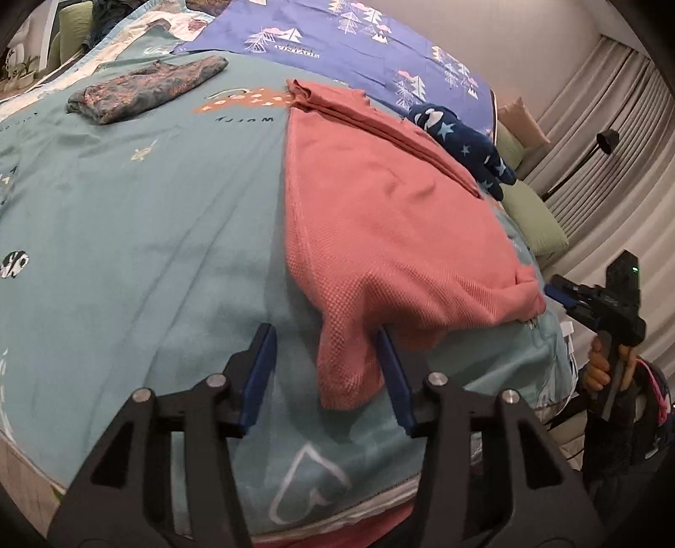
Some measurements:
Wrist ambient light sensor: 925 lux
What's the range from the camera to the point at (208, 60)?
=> About 38.0 centimetres
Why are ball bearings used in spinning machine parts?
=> They reduce friction so the parts can turn smoothly.
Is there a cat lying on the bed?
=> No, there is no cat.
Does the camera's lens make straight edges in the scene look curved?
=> Yes, the wide-angle lens bends the edges noticeably.
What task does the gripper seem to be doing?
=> Folding clothes on a bed
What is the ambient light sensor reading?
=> 925 lux
